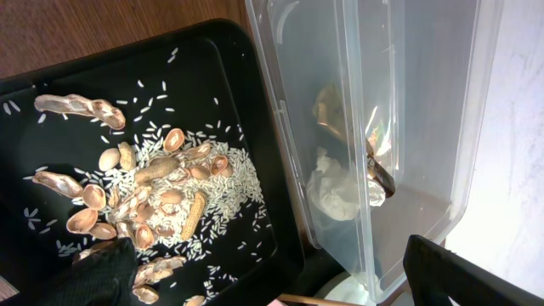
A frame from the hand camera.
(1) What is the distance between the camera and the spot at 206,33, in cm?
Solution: That's 20.5 cm.
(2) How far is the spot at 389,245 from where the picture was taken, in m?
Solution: Approximately 0.338 m.
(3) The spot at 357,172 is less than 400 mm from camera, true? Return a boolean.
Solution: True
